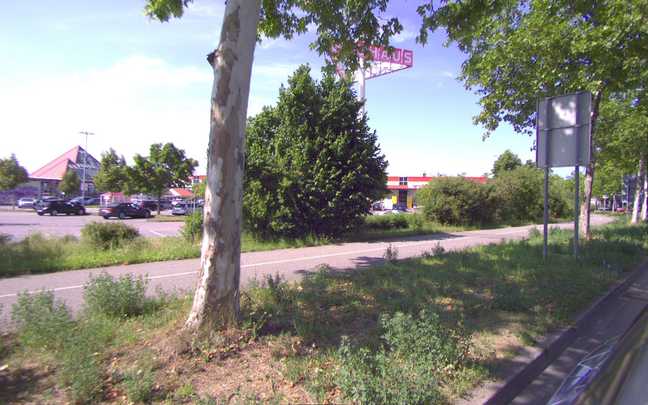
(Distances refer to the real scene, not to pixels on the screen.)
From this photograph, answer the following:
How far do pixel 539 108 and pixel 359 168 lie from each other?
6954mm

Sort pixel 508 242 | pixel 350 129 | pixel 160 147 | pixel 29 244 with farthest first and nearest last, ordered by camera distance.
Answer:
pixel 160 147 → pixel 350 129 → pixel 508 242 → pixel 29 244

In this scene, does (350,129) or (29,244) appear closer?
(29,244)

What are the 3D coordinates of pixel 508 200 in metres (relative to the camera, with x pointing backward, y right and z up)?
(-24.53, 13.81, -0.13)

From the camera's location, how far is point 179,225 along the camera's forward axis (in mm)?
10712

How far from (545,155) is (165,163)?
31051mm

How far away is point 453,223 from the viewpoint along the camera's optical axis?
1932cm

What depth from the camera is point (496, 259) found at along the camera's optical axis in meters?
8.35

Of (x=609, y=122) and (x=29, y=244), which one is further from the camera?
(x=609, y=122)

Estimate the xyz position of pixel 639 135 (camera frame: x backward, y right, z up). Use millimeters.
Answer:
(-19314, 18425, 3499)

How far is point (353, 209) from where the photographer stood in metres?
12.5

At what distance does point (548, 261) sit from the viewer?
25.6 ft

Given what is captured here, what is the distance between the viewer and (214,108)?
3.18 m

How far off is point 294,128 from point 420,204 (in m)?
12.7

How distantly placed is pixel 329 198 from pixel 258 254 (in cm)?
422

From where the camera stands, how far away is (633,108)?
20414 millimetres

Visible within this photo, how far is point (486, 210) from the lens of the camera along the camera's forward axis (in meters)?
23.3

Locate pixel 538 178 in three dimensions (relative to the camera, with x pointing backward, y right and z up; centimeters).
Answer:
(-2916, 1906, 170)

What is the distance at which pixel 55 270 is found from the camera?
273 inches

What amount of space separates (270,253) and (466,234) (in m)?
10.5

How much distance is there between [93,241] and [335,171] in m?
7.94

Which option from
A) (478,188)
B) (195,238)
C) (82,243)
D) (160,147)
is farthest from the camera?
(160,147)
